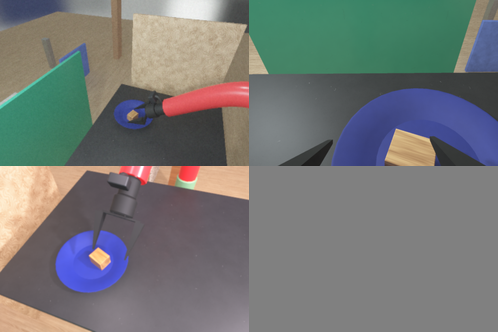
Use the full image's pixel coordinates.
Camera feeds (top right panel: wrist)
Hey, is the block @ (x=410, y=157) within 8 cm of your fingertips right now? yep
